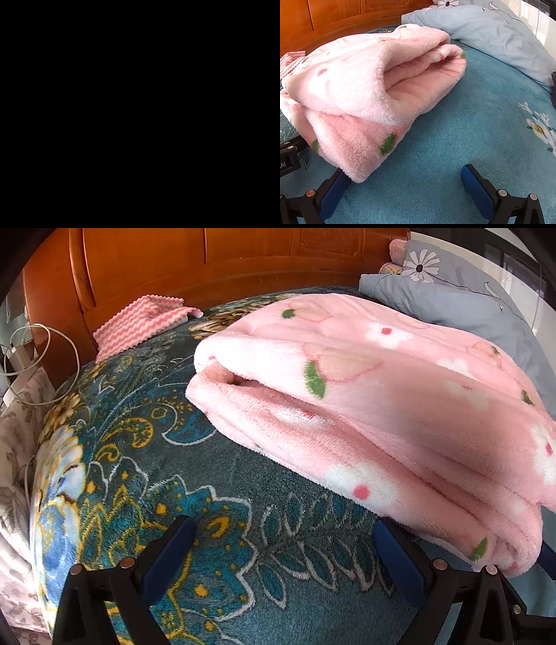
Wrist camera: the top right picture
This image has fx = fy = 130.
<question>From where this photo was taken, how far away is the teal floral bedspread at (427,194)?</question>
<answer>86 millimeters</answer>
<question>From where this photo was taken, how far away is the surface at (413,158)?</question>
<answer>109 millimeters</answer>
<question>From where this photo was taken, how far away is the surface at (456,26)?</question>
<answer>363 millimeters</answer>
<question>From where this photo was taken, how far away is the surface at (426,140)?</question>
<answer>123 millimeters</answer>
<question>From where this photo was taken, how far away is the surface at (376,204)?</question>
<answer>77 millimeters</answer>
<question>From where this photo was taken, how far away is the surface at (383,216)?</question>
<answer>71 millimeters</answer>
